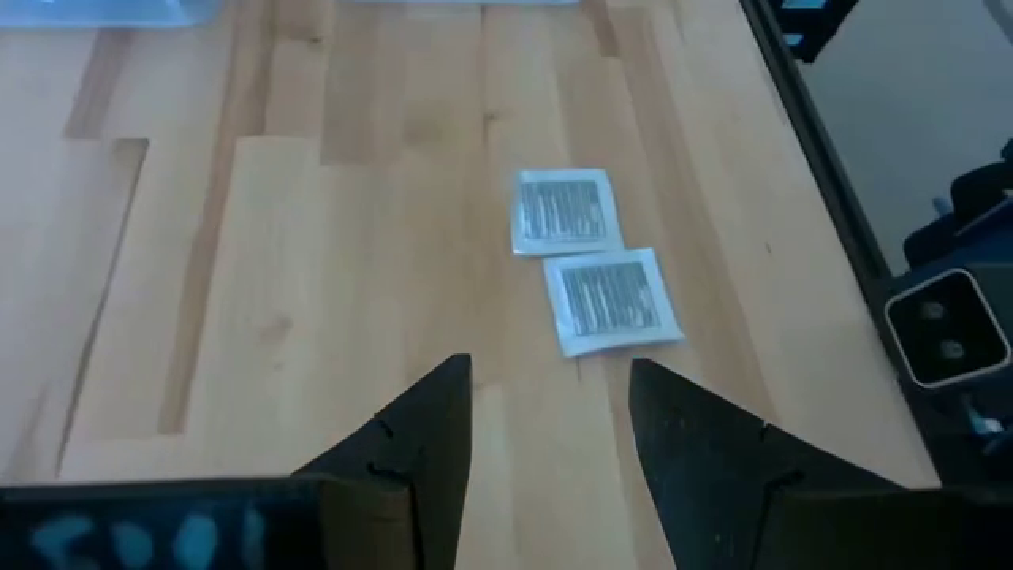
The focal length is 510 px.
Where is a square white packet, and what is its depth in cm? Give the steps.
Pixel: (613, 314)
Edge pixels: (553, 308), (664, 292)
Size in the image = √((664 - 553)² + (308 - 292)²) = 112 px
Real size ≈ 5.6 cm
Depth = focal length · real size / size in the image = 510 · 5.6 / 112 = 25.5 cm
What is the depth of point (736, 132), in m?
0.30
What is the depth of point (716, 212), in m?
0.27
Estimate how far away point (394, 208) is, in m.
0.26
